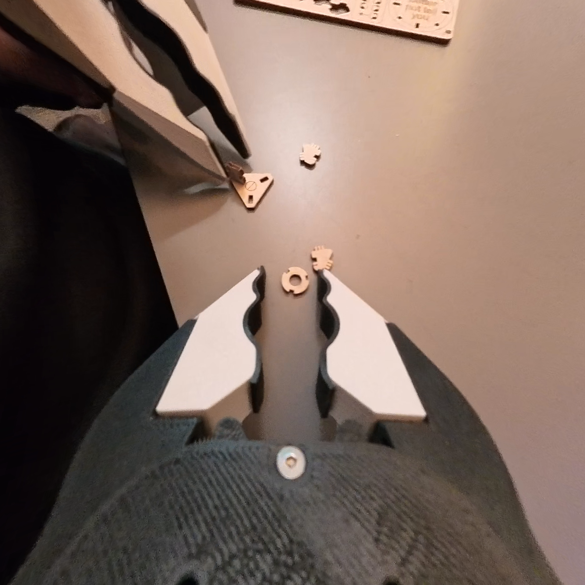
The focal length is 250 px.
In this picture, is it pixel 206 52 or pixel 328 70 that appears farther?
pixel 328 70

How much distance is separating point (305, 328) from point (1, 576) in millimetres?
190

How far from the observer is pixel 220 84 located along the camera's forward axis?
0.145m

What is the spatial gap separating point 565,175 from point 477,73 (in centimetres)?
10.3

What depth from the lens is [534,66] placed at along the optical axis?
0.194 meters

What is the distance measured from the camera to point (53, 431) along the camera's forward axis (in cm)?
12.0

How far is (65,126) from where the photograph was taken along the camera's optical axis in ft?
0.613

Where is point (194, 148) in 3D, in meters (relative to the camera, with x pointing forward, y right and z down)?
(0.144, -0.057, -0.084)

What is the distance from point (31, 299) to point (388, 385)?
16.2cm

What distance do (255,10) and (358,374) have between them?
30.1cm

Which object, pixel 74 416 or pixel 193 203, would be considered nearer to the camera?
pixel 74 416

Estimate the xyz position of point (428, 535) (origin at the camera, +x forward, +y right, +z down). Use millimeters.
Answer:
(41, 23, 40)

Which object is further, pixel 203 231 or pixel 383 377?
pixel 203 231

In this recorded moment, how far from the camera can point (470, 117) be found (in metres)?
0.183

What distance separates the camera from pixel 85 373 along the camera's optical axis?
0.133 m

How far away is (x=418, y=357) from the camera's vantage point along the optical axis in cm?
7.9

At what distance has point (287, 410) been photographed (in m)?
0.139

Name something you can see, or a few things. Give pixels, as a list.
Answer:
- flat wooden ring (294,281)
